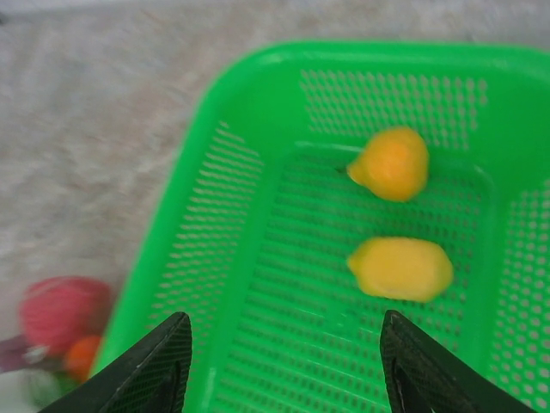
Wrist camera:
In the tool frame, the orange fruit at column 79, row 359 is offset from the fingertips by 163 millimeters to the left, 153 millimeters down and 114 millimeters forward.
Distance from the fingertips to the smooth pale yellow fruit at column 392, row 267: 155 millimeters.
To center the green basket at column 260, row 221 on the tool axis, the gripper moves 21 millimeters to the left and 76 millimeters down.
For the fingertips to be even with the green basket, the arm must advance 204 millimeters.
